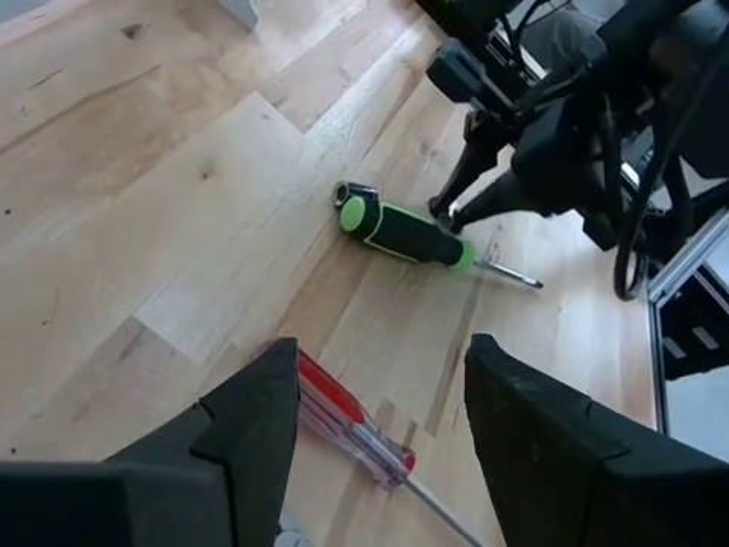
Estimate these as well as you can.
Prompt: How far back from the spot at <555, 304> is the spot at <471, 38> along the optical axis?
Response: Just about 0.132 m.

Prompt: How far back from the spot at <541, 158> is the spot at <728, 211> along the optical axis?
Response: Just about 0.299 m.

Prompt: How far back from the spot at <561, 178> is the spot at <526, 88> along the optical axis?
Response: Just about 0.305 m.

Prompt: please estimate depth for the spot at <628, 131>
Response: It's 0.292 m away.

